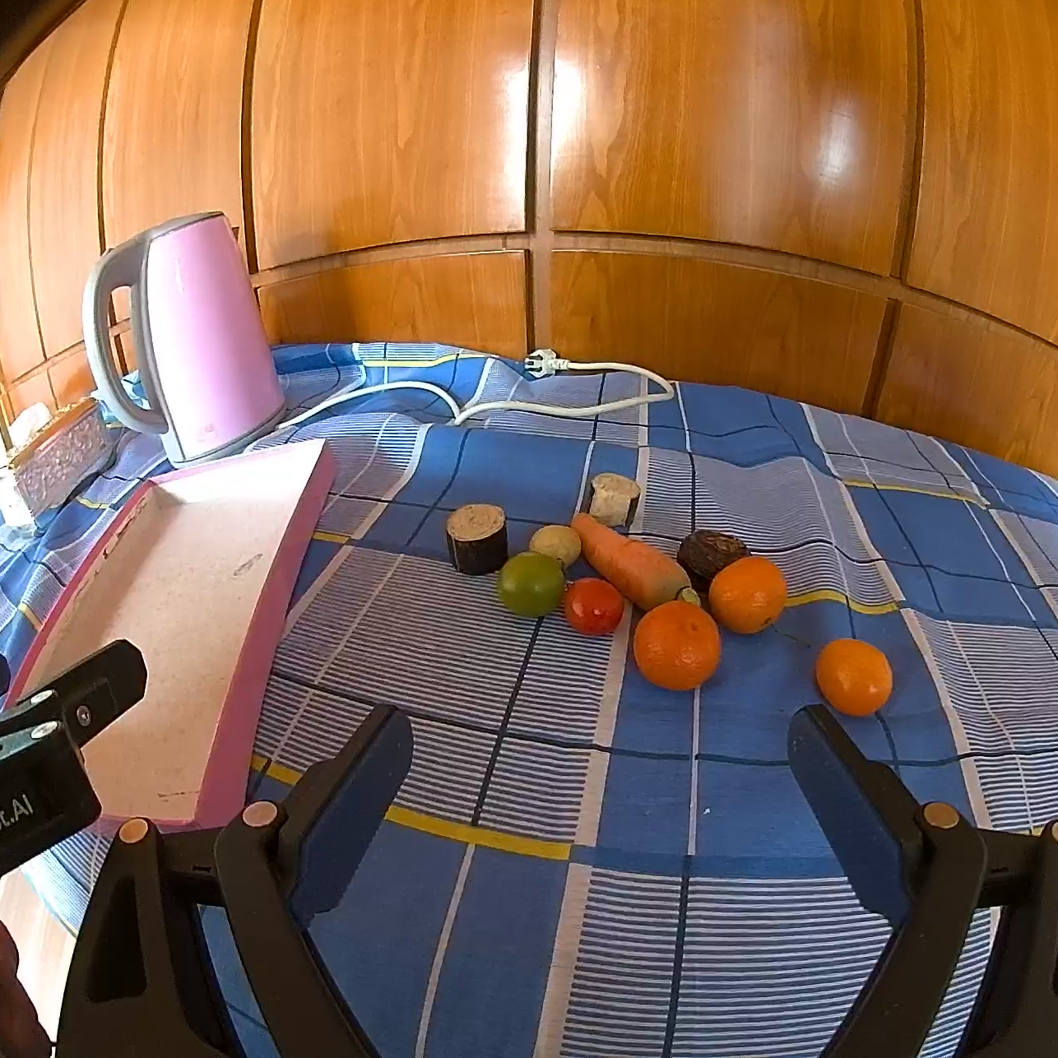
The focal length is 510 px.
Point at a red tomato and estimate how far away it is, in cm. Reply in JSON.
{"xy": [593, 606], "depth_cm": 24.2}
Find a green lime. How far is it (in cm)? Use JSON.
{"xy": [529, 584], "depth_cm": 24.6}
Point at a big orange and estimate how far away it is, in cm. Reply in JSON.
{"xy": [675, 640], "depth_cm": 21.5}
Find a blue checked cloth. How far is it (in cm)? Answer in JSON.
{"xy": [598, 863], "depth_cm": 15.7}
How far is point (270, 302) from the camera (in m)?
0.489
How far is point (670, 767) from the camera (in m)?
0.190
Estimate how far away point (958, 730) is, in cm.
19.5
